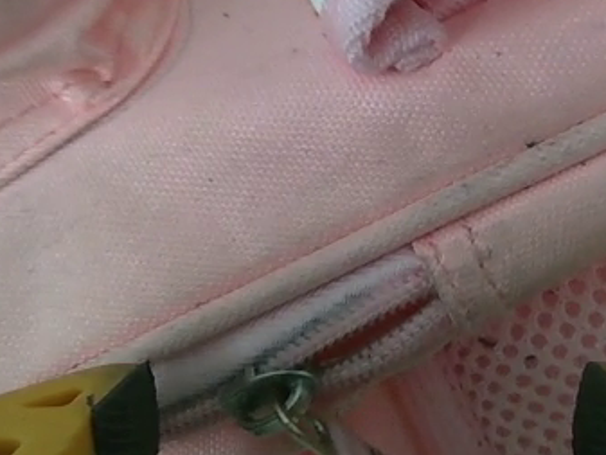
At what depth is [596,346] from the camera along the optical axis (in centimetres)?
10.5

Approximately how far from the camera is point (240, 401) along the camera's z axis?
9.8 centimetres

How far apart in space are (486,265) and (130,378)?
46 millimetres

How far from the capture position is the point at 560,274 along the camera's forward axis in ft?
0.307

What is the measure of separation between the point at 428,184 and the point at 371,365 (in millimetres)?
26

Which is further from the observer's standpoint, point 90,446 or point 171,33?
point 171,33

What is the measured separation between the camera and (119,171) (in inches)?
3.90

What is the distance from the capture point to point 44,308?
10.2 centimetres

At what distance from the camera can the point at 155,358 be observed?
98 mm

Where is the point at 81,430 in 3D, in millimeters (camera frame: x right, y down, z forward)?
(-23, 21, 78)

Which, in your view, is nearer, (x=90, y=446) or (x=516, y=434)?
(x=90, y=446)

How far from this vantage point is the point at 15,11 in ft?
0.311

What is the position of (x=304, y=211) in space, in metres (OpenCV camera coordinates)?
(0.000, -0.002, 0.092)

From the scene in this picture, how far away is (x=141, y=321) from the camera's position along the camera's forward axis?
9.8 centimetres

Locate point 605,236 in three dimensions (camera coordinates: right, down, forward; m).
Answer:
(0.040, 0.001, 0.091)

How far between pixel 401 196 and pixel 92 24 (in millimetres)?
50

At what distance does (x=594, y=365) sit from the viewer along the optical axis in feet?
0.289

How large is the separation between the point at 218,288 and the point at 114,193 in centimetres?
2.0

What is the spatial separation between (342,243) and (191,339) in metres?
0.024

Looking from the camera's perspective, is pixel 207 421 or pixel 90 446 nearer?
pixel 90 446

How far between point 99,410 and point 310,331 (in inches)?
1.06
